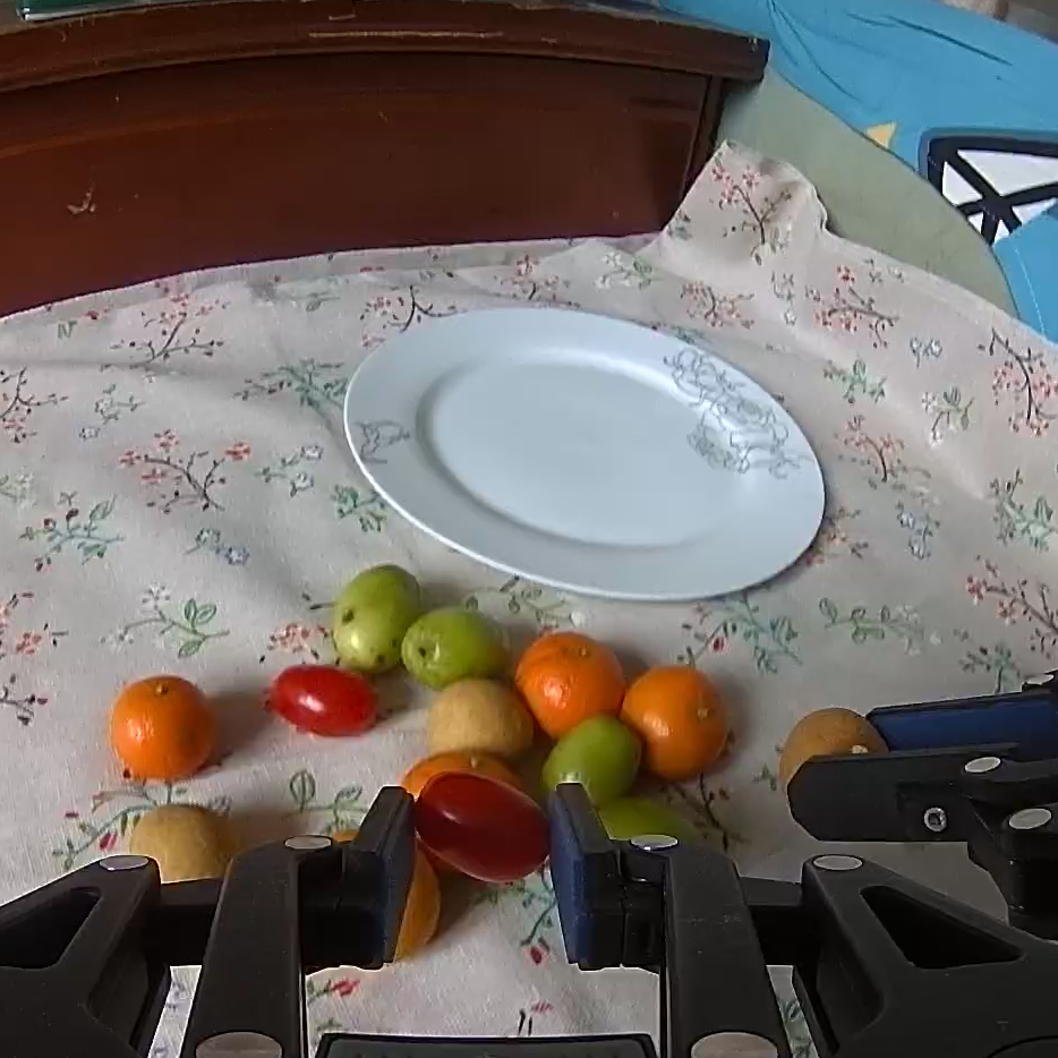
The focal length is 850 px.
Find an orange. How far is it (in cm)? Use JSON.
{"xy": [672, 708], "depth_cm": 23.1}
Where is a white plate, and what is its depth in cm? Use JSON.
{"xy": [578, 452], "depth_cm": 35.0}
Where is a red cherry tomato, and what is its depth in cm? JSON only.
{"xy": [314, 698], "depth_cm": 23.4}
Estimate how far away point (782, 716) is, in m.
0.263
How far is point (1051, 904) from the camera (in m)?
0.096
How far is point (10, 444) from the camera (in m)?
0.321
